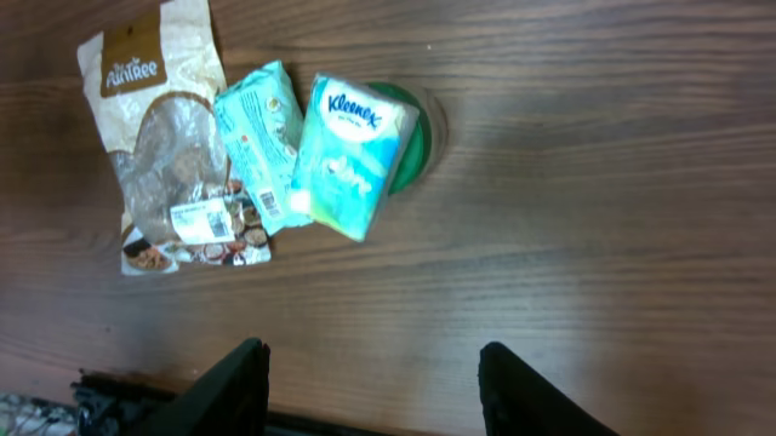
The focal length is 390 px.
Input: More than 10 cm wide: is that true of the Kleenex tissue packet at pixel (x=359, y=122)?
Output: No.
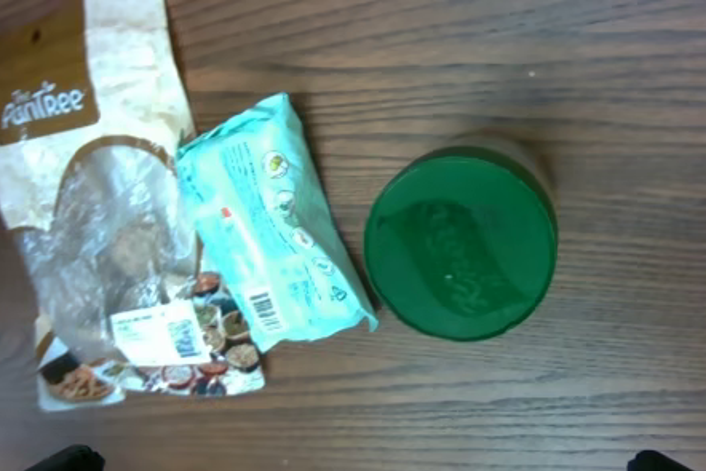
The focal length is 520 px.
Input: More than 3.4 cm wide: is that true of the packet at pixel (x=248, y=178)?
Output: Yes.
